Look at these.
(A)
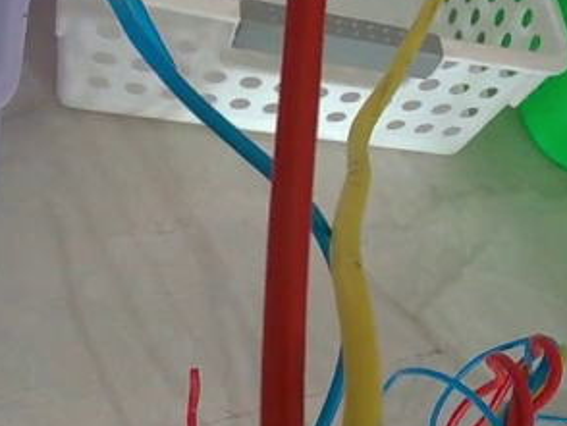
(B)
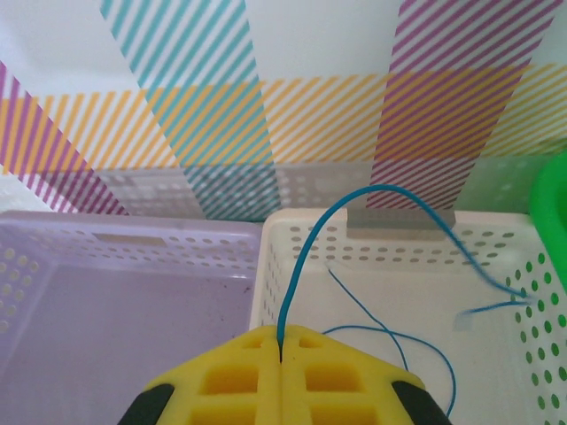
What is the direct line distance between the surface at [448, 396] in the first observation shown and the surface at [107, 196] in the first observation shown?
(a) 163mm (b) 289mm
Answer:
(a) 163mm
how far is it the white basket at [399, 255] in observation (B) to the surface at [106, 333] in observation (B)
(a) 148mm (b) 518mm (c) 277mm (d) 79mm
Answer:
(c) 277mm
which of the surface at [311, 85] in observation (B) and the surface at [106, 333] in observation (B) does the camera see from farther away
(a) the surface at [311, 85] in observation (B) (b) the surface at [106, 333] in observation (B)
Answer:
(b) the surface at [106, 333] in observation (B)
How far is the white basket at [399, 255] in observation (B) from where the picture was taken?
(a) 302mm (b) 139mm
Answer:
(a) 302mm
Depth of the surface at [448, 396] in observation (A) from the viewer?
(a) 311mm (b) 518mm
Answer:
(a) 311mm
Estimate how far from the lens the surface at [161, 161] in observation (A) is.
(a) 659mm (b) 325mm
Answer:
(b) 325mm
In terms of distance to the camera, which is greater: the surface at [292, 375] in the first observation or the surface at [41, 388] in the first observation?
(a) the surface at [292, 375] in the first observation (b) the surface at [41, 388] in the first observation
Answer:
(b) the surface at [41, 388] in the first observation
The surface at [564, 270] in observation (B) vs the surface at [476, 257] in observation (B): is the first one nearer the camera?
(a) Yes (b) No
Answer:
(a) Yes
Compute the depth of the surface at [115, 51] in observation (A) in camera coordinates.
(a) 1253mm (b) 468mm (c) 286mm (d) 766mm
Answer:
(c) 286mm
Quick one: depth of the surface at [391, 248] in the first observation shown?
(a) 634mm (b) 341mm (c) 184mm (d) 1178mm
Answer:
(b) 341mm
